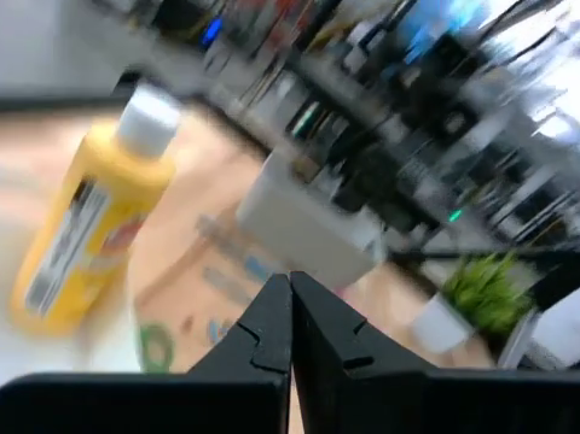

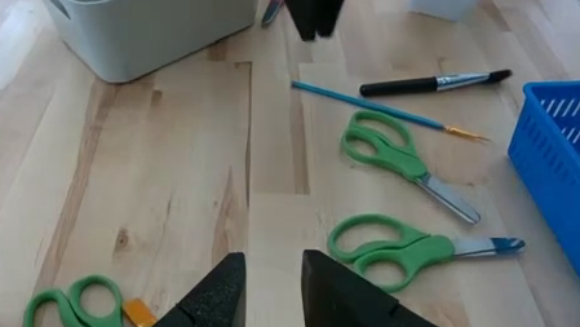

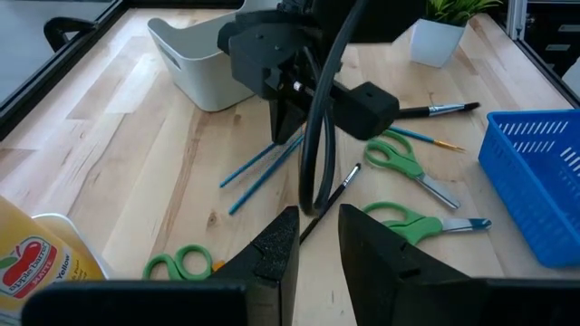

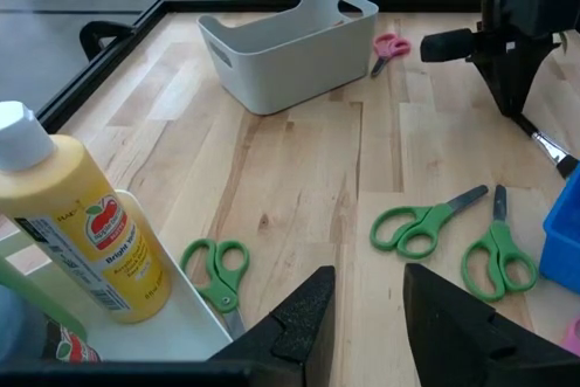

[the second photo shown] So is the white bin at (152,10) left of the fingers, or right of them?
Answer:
left
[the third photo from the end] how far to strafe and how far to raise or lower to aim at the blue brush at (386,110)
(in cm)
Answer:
right: 11.6 cm; up: 0.2 cm
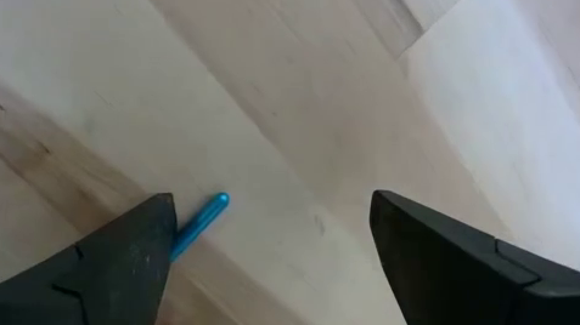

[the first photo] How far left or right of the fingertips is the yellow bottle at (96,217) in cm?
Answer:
left: 8.8 cm
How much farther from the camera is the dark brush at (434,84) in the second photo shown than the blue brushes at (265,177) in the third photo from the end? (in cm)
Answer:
4.8 cm
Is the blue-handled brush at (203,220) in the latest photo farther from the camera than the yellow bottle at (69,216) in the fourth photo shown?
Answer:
no
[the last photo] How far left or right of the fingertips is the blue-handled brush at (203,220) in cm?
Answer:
left: 2.1 cm
